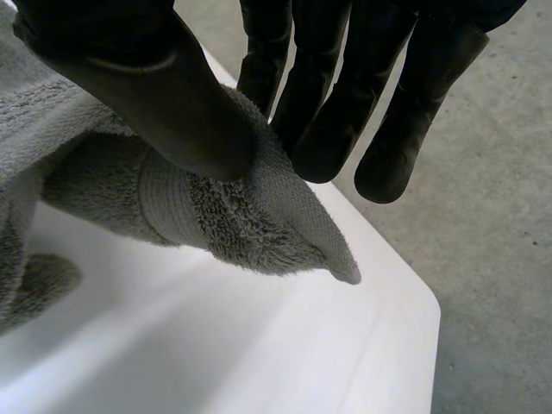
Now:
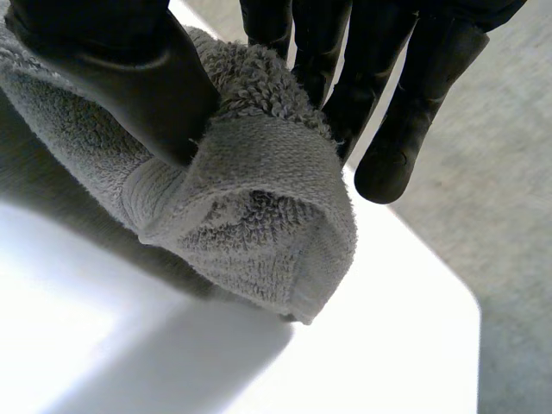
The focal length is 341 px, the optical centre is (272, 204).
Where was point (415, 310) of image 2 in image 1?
[375, 306]
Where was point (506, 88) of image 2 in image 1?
[465, 95]
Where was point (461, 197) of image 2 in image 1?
[423, 199]
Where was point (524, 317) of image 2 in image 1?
[482, 316]
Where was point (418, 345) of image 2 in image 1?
[376, 340]
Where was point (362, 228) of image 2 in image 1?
hidden
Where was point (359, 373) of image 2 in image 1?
[314, 364]
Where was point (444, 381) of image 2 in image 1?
[400, 375]
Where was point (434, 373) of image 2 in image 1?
[390, 367]
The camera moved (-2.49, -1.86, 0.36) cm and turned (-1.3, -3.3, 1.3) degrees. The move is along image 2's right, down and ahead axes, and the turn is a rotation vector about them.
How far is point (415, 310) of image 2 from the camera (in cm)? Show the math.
In image 1: (375, 306)
Lens distortion: small
Corrected for the turn = (375, 306) rotated by (1.3, 3.3, -1.3) degrees = (398, 297)
Disparity in x = 398 - 415 = -17 px
Pixels from centre = 398 - 272 = 126 px
Depth = (focal length · move right - pixels from centre · move ahead) / disparity = (341 · (-2.49) - 126 · 0.36) / (-17) = (-849.09 - 45.36) / (-17) = -894.45 / (-17) = 52.6 cm
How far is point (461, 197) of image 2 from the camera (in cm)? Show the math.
In image 1: (423, 199)
Lens distortion: small
Corrected for the turn = (423, 199) rotated by (1.3, 3.3, -1.3) degrees = (447, 187)
Disparity in x = 447 - 461 = -14 px
Pixels from centre = 447 - 272 = 175 px
Depth = (focal length · move right - pixels from centre · move ahead) / disparity = (341 · (-2.49) - 175 · 0.36) / (-14) = (-849.09 - 63) / (-14) = -912.09 / (-14) = 65.1 cm
